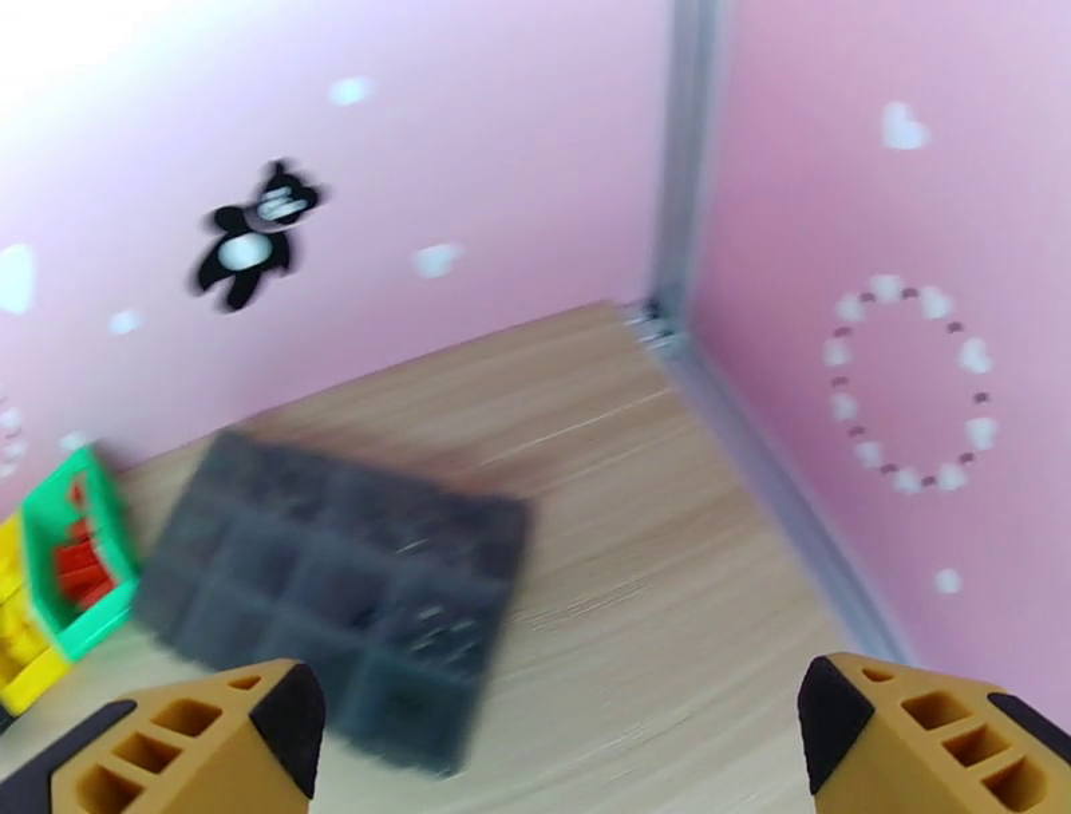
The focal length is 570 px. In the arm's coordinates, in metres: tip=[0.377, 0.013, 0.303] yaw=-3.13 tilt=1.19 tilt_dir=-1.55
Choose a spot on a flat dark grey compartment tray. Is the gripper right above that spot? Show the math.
Flat dark grey compartment tray: pixel (335, 589)
Going straight down, the gripper lands at: (571, 787)
Offset right in the image ≈ -0.157 m
Offset up in the image ≈ 0.121 m
Image right, in the arm's axes = (cos(yaw), sin(yaw)) = (cos(-3.13), sin(-3.13)) = (-1.000, -0.012)
Image up, in the arm's axes = (-sin(yaw), cos(yaw)) = (0.012, -1.000)
Move = offset right · image right + offset up · image up = -0.157 · (-1.000, -0.012) + 0.121 · (0.012, -1.000) = (0.158, -0.119) m
Target = tip + move = (0.377, 0.013) + (0.158, -0.119) = (0.535, -0.106) m
Distance to move = √(0.158² + (-0.119)²) = 0.198 m
Lined up (within 0.02 m)? 0.198 ≥ 0.02, so no
